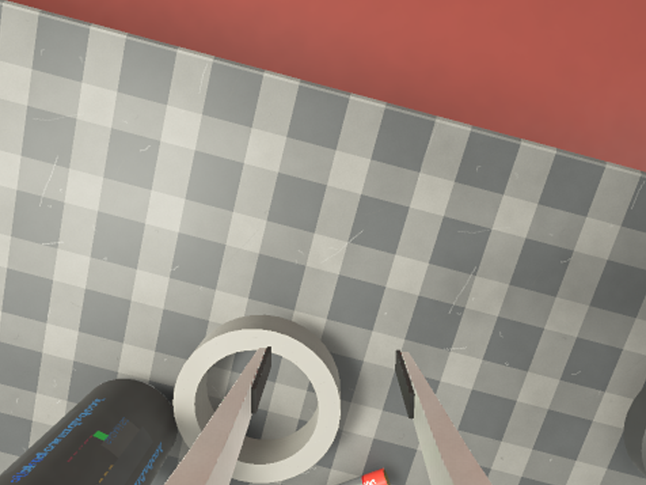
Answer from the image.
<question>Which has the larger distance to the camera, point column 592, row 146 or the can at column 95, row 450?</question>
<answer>point column 592, row 146</answer>
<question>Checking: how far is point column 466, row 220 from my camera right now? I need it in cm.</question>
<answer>25.7</answer>
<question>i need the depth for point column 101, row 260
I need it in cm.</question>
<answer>27.0</answer>
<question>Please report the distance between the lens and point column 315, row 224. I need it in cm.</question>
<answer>26.1</answer>
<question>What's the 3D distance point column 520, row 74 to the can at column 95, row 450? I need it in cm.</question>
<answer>99.8</answer>
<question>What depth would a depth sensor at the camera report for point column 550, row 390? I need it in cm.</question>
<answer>27.5</answer>
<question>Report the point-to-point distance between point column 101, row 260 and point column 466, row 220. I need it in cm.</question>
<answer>22.9</answer>
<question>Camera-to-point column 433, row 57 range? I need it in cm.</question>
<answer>91.4</answer>
